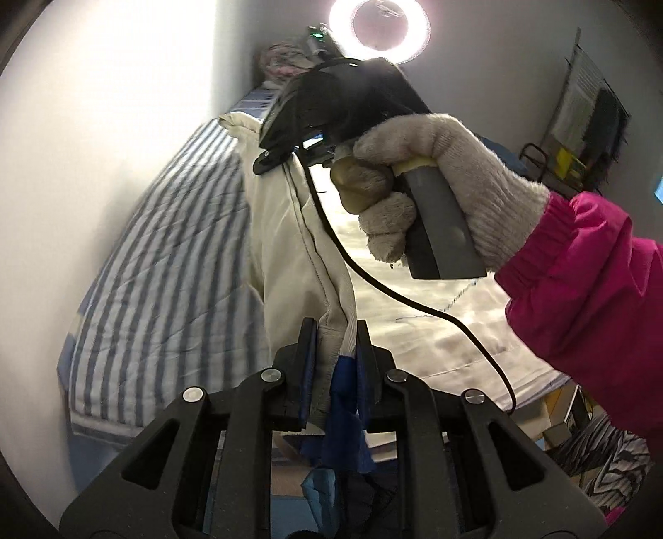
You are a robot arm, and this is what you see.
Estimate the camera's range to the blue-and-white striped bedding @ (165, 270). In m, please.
0.247

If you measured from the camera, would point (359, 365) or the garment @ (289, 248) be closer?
point (359, 365)

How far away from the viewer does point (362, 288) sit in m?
0.272

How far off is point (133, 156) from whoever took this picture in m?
0.318

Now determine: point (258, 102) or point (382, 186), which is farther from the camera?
point (258, 102)

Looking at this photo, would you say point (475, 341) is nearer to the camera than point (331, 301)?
no

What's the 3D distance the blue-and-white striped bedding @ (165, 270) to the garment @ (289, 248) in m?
0.201

